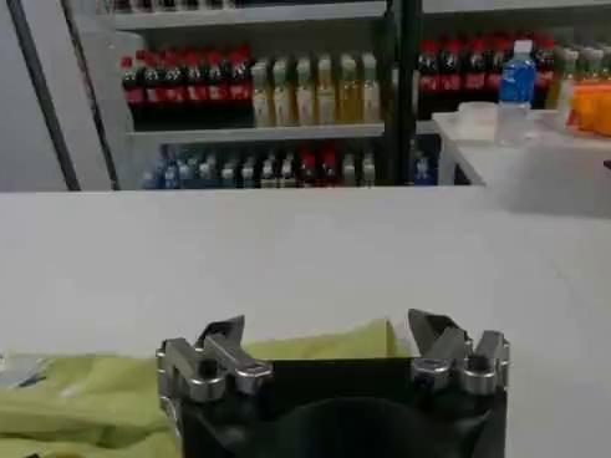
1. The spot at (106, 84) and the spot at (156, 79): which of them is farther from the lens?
the spot at (106, 84)
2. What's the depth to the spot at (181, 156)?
about 1.69 m
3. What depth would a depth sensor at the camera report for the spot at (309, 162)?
about 1.45 m
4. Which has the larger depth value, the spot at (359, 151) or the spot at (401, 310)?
the spot at (359, 151)
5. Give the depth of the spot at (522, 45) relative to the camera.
about 0.81 m
